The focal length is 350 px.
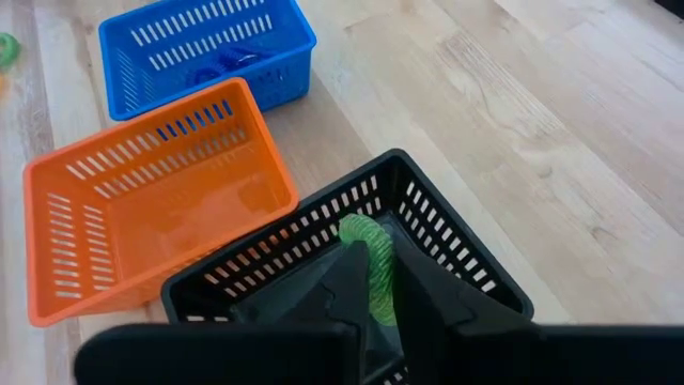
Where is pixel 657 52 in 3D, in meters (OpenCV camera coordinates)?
(0.249, -0.110, 0.269)

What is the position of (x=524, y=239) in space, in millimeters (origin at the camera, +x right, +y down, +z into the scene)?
(116, 30, 219)

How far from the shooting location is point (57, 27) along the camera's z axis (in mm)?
368

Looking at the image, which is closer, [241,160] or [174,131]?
[174,131]

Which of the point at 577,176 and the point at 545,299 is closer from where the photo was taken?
the point at 545,299

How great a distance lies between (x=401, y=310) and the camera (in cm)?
8.8

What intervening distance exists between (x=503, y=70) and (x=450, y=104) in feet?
0.182

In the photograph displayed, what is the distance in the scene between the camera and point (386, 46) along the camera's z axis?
0.988ft

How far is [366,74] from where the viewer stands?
11.64 inches

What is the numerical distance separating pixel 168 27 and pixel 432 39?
0.748 ft

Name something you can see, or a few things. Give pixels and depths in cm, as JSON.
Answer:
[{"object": "green spring keychain", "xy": [379, 264], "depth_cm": 9.6}]

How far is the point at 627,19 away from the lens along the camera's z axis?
285mm

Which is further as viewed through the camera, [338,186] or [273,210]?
[273,210]

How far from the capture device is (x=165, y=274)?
0.186 m

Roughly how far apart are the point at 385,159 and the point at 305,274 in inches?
3.61

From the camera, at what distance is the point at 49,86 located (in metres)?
0.330

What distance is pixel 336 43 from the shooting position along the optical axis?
31.9 cm

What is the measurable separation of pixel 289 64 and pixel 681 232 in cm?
28.2
